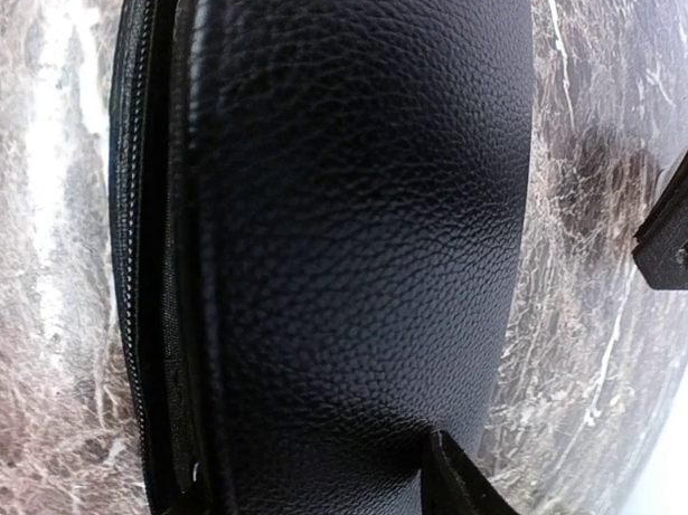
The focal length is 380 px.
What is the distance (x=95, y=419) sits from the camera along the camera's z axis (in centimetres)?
8.0

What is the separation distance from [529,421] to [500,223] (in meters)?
0.132

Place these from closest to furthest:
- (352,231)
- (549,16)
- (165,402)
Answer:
(352,231) → (165,402) → (549,16)

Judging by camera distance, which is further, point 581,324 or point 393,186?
point 581,324

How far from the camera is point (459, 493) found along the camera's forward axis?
0.062 meters

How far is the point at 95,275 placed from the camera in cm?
7.6

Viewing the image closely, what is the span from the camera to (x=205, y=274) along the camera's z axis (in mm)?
47

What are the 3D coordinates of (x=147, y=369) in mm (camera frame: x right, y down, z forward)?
(-46, 26, 79)

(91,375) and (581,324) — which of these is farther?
(581,324)

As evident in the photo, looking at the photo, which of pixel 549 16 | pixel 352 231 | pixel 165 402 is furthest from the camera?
pixel 549 16

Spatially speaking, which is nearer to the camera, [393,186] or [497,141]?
[393,186]

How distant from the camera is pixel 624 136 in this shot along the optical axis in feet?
0.540

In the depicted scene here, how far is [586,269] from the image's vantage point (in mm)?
164

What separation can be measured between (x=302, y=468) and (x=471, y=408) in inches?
2.33

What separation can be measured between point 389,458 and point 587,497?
0.366 metres

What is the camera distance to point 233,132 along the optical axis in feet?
0.151

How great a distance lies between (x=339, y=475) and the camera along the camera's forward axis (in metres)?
0.070

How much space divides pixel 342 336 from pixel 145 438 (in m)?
0.064

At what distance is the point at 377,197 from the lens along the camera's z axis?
0.064 metres

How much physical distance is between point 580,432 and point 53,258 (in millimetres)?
294

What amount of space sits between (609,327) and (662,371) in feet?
0.727

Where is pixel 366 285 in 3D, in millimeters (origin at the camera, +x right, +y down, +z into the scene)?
(4, 5, 65)

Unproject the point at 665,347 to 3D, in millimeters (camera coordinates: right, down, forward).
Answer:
(318, 90, 280)
